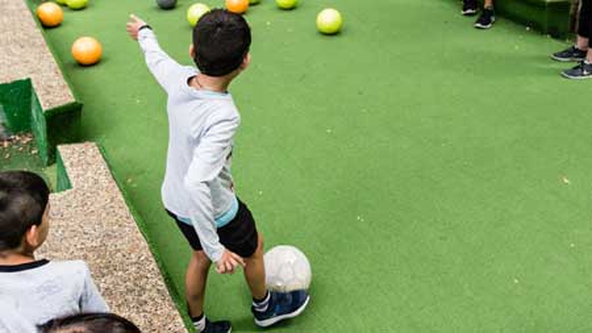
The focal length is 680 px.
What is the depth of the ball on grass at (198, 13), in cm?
646.1
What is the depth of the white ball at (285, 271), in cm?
329.7
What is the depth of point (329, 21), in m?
6.199
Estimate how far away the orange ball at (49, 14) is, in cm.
668.0
